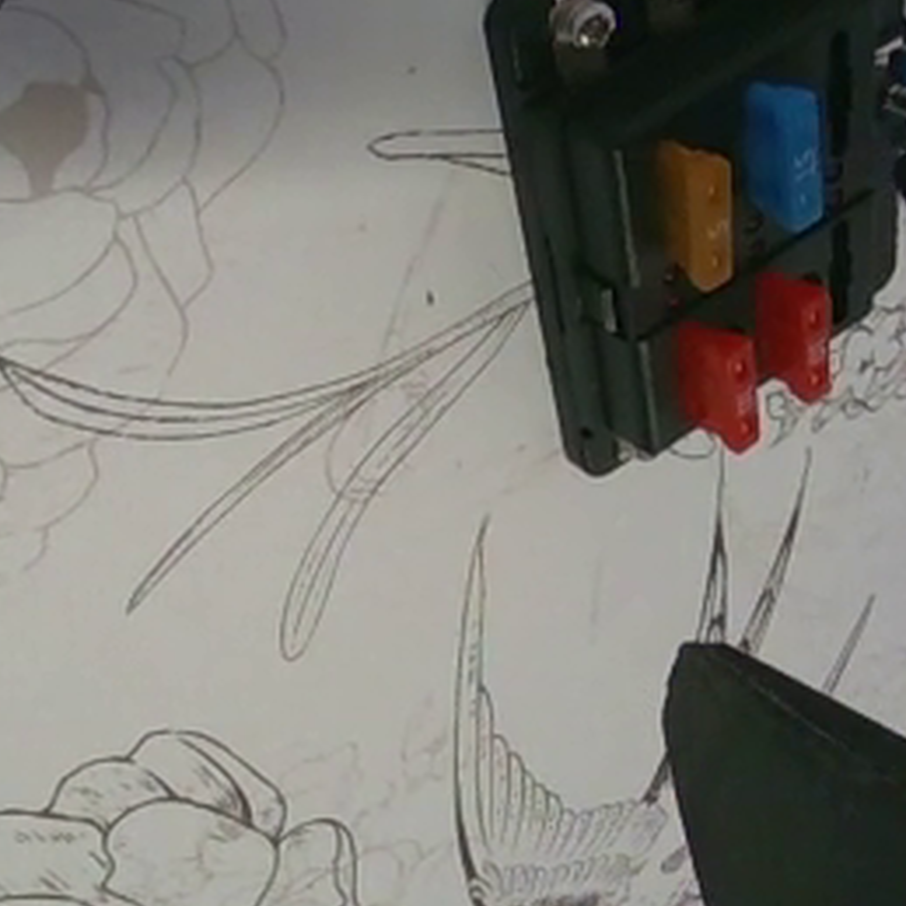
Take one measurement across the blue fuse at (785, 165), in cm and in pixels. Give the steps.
Physical span ≈ 2.0 cm
Opposite edges: (785, 85), (785, 232)
Span in pixels = 232 - 85 = 147 px
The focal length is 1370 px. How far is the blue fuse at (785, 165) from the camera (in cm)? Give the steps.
Depth = focal length * physical span / span in pixels = 1370 * 2.0 / 147 = 18.6 cm
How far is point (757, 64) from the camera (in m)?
0.179
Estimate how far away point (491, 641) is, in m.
0.244
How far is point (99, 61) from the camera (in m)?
0.153
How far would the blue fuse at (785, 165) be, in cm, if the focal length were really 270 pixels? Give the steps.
Depth = focal length * physical span / span in pixels = 270 * 2.0 / 147 = 3.7 cm
